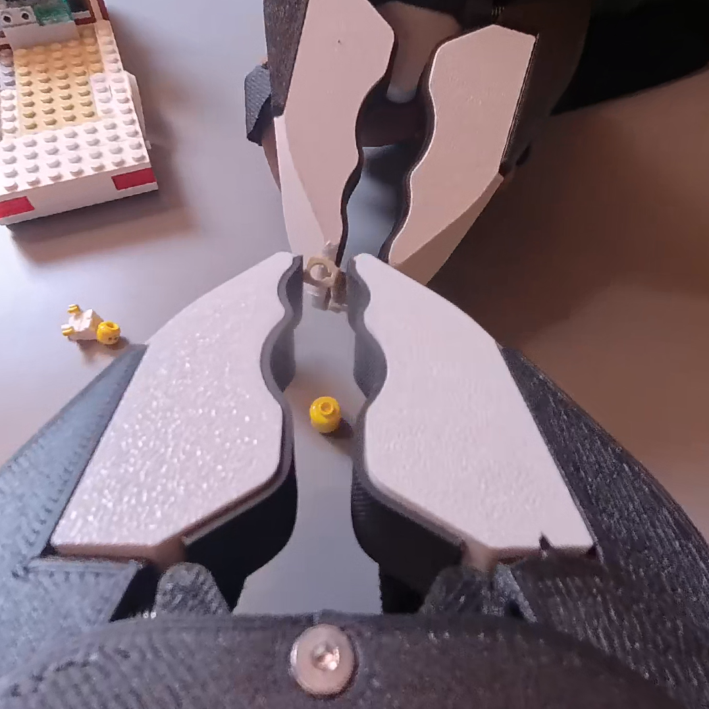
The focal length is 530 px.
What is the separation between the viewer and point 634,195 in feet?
0.791

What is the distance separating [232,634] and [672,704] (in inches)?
1.66

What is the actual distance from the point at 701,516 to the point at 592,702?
151 millimetres

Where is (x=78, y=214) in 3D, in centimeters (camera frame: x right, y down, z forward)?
(-11.9, -6.2, 21.4)

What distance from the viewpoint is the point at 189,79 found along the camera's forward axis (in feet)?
0.858

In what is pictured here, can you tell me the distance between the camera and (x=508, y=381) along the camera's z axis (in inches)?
3.58

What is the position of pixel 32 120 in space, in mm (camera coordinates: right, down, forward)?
(-140, -103, 210)

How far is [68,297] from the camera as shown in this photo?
195 millimetres

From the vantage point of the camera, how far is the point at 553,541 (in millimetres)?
69

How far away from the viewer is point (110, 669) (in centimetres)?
5.1

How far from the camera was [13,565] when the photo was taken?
0.204 ft

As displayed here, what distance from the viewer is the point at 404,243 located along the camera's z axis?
0.481 ft

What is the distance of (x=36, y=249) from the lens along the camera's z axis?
0.204 meters

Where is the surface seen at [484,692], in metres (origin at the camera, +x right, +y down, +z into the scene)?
(0.011, 0.030, 0.053)
